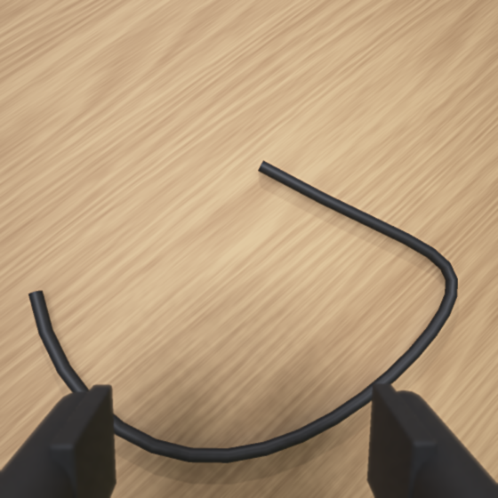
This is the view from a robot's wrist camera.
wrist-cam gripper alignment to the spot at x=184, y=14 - Left: 3.2 cm, then up: 16.2 cm.
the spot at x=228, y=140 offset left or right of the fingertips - Left: 0.6 cm.
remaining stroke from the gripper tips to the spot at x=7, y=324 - 10.9 cm.
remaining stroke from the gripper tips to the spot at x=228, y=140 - 14.9 cm.
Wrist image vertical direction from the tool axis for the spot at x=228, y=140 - Up.
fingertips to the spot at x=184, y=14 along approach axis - 17.2 cm.
